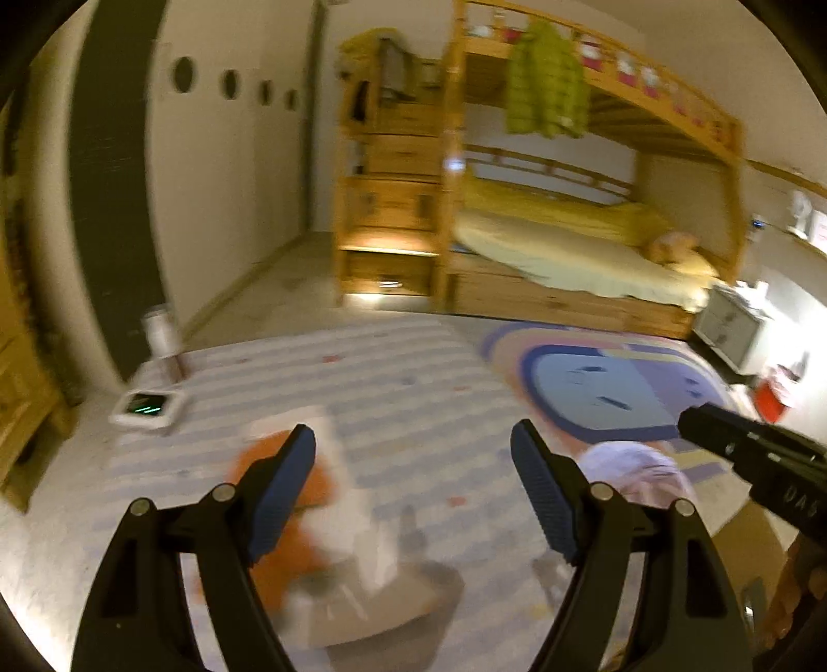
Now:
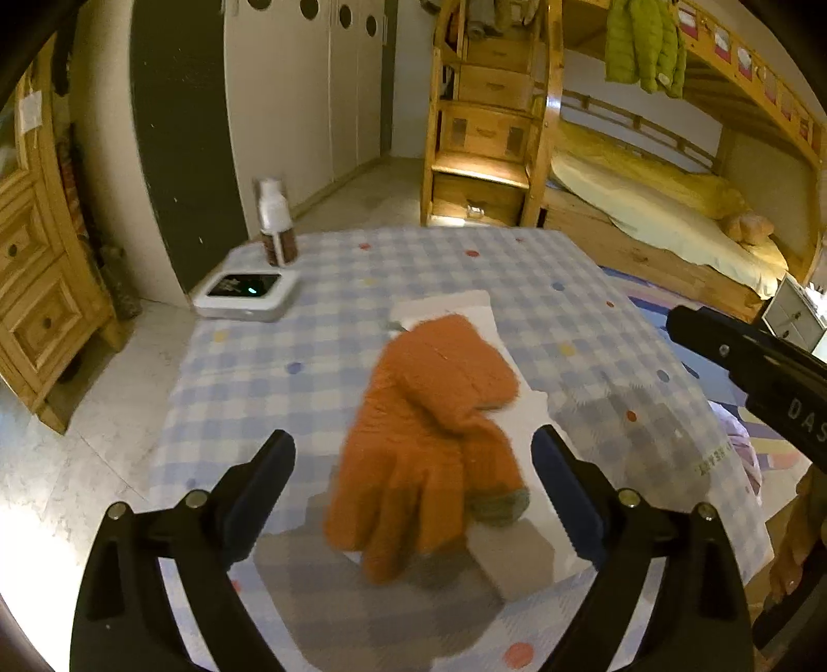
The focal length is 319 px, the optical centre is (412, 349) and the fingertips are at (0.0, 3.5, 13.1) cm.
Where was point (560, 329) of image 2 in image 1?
[397, 425]
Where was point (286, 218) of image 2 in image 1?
[177, 344]
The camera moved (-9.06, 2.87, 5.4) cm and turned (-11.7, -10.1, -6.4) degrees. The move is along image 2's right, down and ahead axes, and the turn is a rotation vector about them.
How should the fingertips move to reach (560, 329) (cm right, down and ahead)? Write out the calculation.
In image 1: (397, 425)
Lens distortion: too large to triangulate
Estimated depth ≈ 24.7 cm
Right of the camera ≈ 12.5 cm
Down from the camera ≈ -1.7 cm
Offset = (right, down, depth) - fingertips = (12.5, -1.7, 24.7) - (0.0, 3.5, 13.1) = (12.5, -5.2, 11.6) cm
Between the fingers? no
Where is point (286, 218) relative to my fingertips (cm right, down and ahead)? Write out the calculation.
In image 1: (177, 344)
Lens distortion: too large to triangulate
Estimated depth ≈ 26.9 cm
Right of the camera ≈ -12.0 cm
Down from the camera ≈ -12.5 cm
Offset = (right, down, depth) - fingertips = (-12.0, -12.5, 26.9) - (0.0, 3.5, 13.1) = (-12.0, -16.0, 13.8) cm
Between the fingers? no
